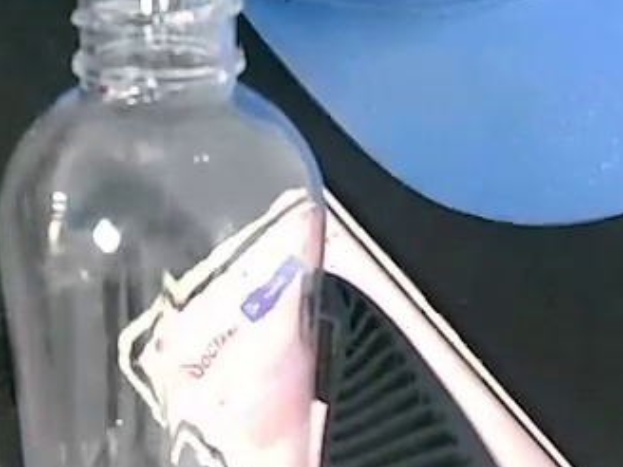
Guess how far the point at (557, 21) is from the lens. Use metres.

0.243

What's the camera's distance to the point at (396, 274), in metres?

0.250

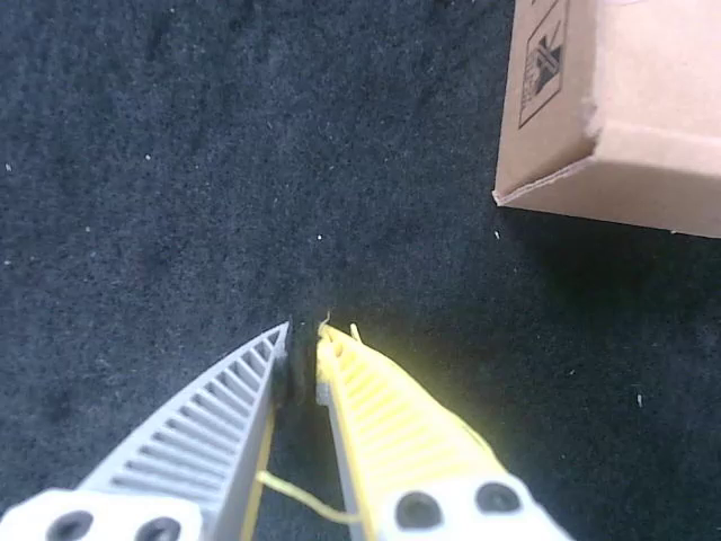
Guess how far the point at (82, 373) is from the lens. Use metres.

0.133

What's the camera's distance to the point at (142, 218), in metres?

0.137

